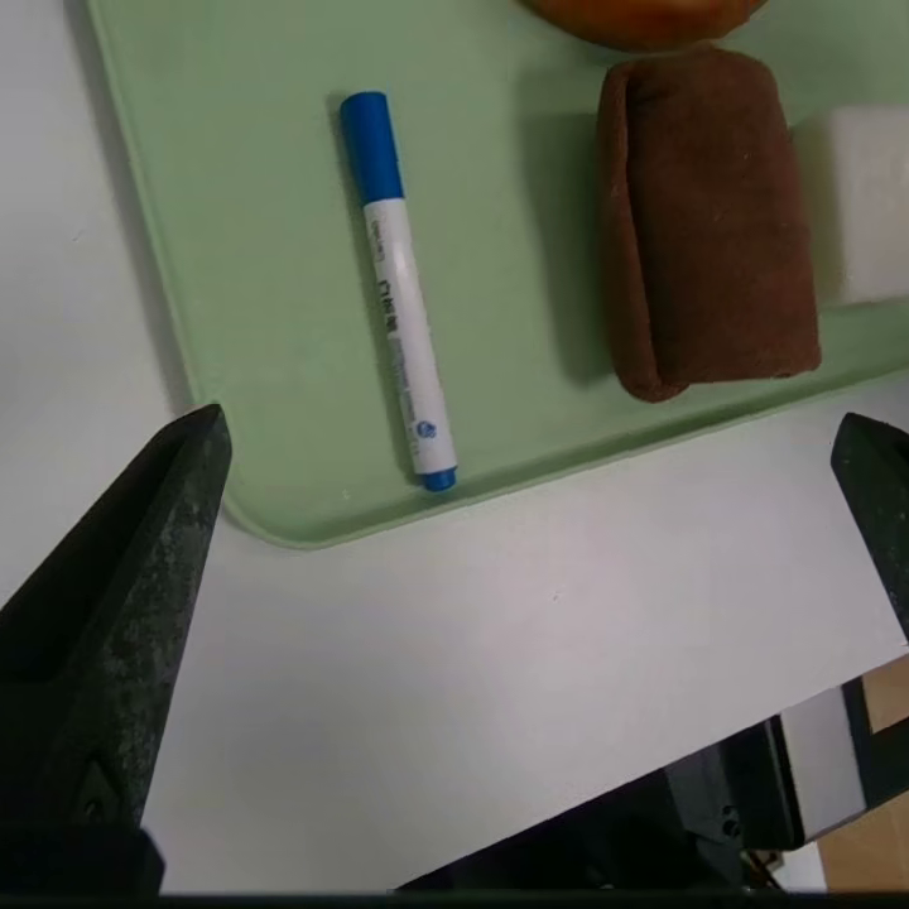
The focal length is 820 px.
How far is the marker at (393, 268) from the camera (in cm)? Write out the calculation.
True span ≈ 14.5 cm
Edges: (359, 92), (436, 491)
Span in the image = √((436 − 359)² + (491 − 92)²) = 406 px
Depth = focal length × true span ÷ span in the image = 820 × 14.5 ÷ 406 = 29.3 cm
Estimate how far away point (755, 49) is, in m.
0.365
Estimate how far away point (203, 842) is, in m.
0.292
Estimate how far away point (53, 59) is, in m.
0.267
